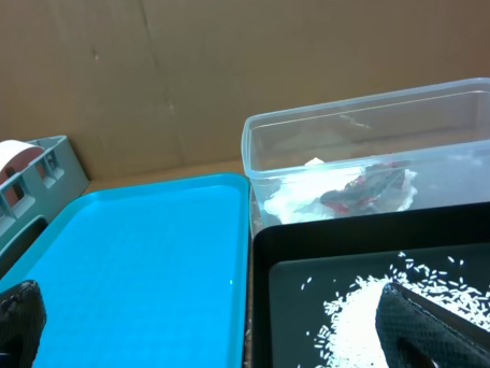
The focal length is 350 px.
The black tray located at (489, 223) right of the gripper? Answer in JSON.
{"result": true}
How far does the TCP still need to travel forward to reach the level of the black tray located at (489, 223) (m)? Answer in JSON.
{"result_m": 0.204}
